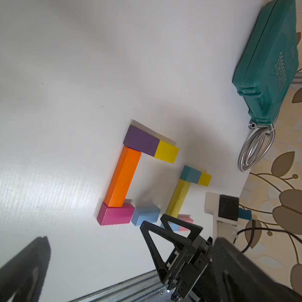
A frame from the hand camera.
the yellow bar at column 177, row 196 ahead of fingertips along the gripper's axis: 22.8 centimetres
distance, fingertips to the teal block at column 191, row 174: 30.8 centimetres
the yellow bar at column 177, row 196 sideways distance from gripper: right: 10.2 centimetres
